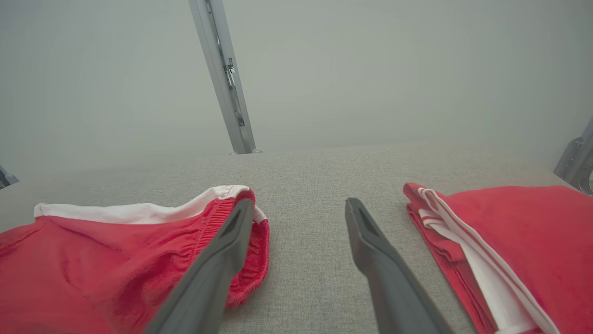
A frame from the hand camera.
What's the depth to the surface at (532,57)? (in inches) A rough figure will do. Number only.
19

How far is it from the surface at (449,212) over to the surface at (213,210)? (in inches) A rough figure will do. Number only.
8

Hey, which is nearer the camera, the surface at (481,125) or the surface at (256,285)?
surface at (256,285)

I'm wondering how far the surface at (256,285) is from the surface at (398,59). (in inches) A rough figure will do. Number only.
22

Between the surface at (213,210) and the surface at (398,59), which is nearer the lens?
surface at (213,210)

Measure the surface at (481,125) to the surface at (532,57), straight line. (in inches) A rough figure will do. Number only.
7

